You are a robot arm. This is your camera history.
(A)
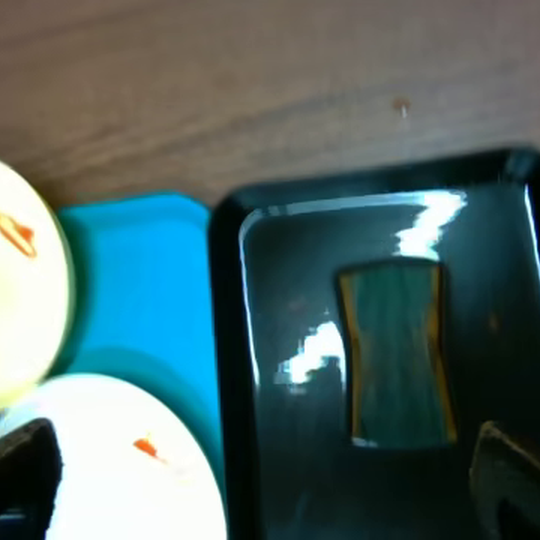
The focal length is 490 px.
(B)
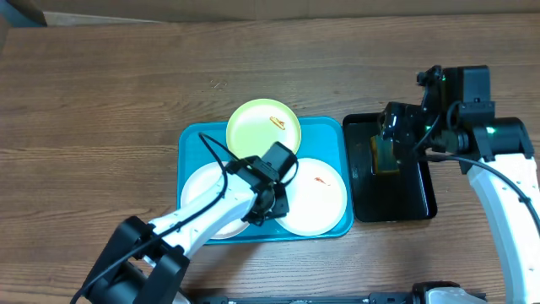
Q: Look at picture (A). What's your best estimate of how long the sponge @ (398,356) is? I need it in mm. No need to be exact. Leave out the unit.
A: 108
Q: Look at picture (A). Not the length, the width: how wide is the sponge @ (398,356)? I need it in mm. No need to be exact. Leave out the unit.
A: 52
